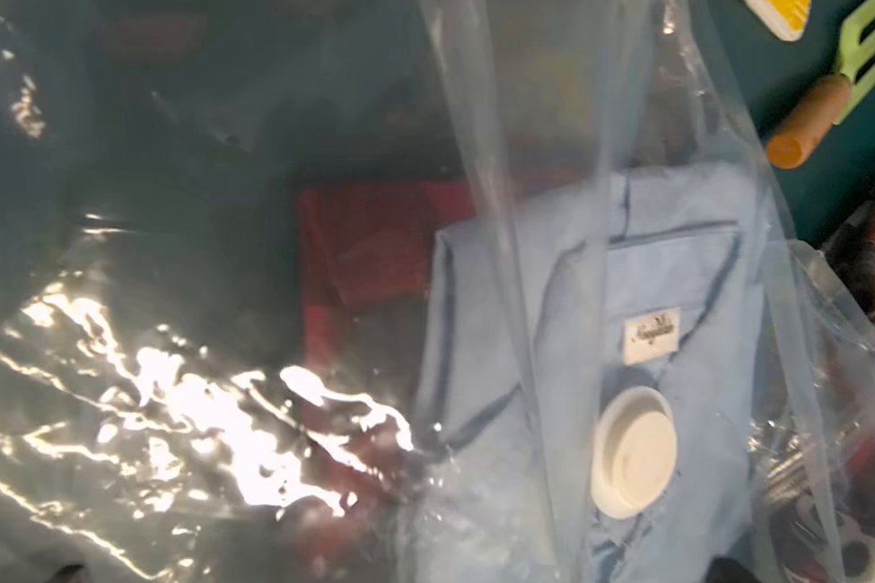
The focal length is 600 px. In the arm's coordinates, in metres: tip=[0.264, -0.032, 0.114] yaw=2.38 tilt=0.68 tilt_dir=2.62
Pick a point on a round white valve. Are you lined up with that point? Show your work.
Round white valve: at (634, 432)
Going straight down, the gripper lands at: (187, 308)
Error right in the image ≈ 0.141 m
Error up in the image ≈ -0.073 m
Image right, in the arm's axes = (cos(yaw), sin(yaw)) = (cos(2.38), sin(2.38)) = (-0.724, 0.690)
Image up, in the arm's axes = (-sin(yaw), cos(yaw)) = (-0.690, -0.724)
Move = error right × image right + error up × image up = 0.141 × (-0.724, 0.690) + (-0.073) × (-0.690, -0.724) = (-0.052, 0.150) m
New position = tip + move = (0.264, -0.032) + (-0.052, 0.150) = (0.212, 0.118) m
Distance to move = √((-0.052)² + 0.150²) = 0.159 m
Lined up (within 0.02 m)? 0.159 ≥ 0.02, so no
